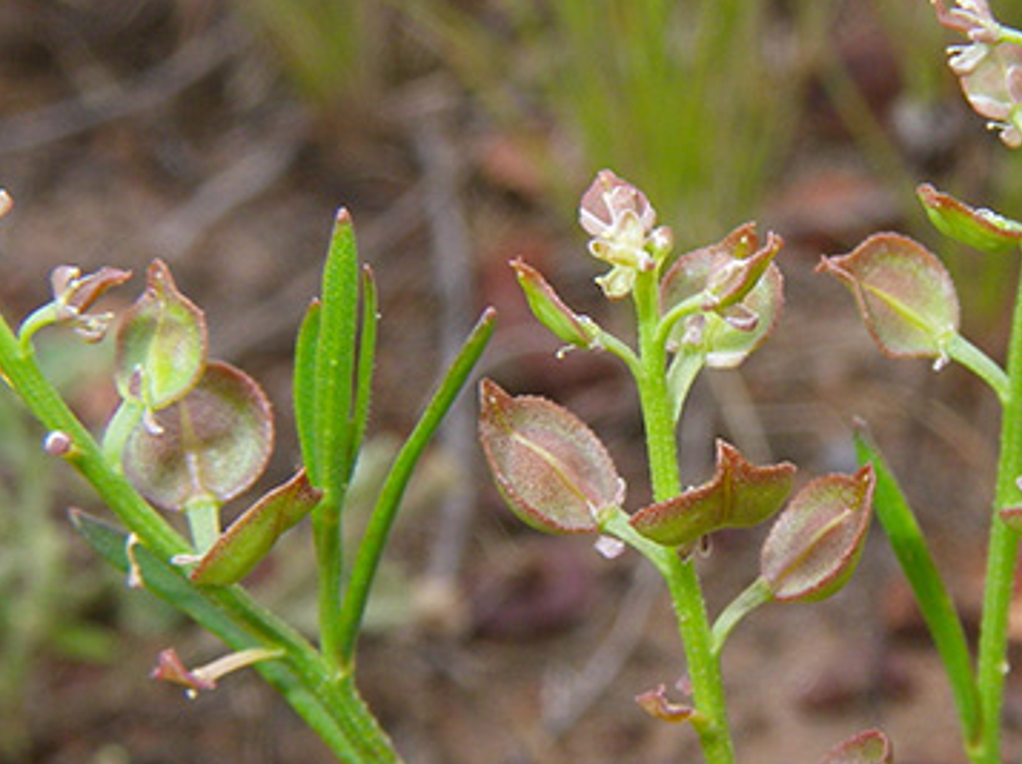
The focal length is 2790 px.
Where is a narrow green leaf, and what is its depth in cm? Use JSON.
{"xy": [399, 487], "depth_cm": 9.8}
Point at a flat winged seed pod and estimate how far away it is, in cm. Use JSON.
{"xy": [204, 442], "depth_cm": 9.6}
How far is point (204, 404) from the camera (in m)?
0.097
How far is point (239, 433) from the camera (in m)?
0.097
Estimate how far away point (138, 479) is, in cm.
9.6
